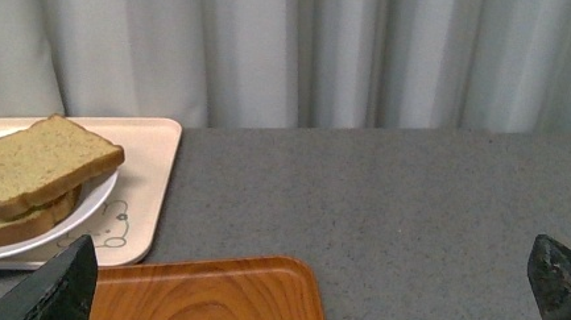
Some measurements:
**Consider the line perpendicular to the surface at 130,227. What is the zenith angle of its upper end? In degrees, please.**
About 0 deg

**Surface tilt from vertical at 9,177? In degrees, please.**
About 88 deg

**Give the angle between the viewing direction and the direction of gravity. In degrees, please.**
About 57 deg

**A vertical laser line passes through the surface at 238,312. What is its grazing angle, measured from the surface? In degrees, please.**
About 89 deg

